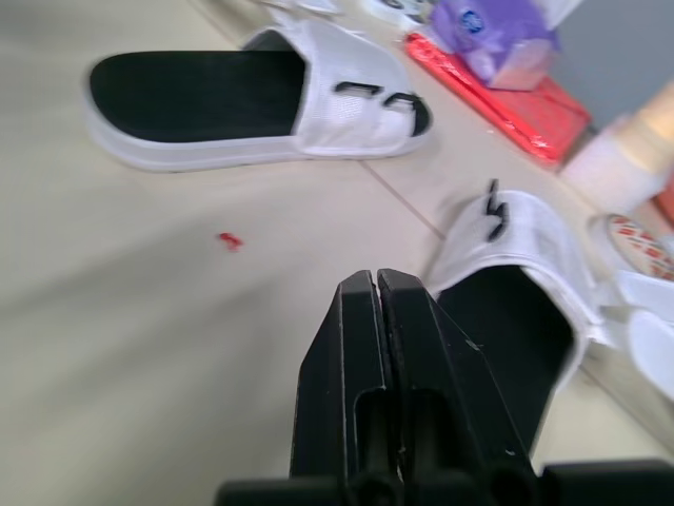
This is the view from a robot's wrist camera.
Report the depth difference of the surface at (484, 136) with respect to the surface at (120, 89). Answer in cm. Answer in JSON.
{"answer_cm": 21.6}
If I'm looking through this camera, how far away is the surface at (433, 216) in cm? Answer in JSON.
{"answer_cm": 31.1}
Compute the depth of the surface at (354, 131) in camera coordinates. Answer in cm. Answer in JSON.
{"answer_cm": 27.3}
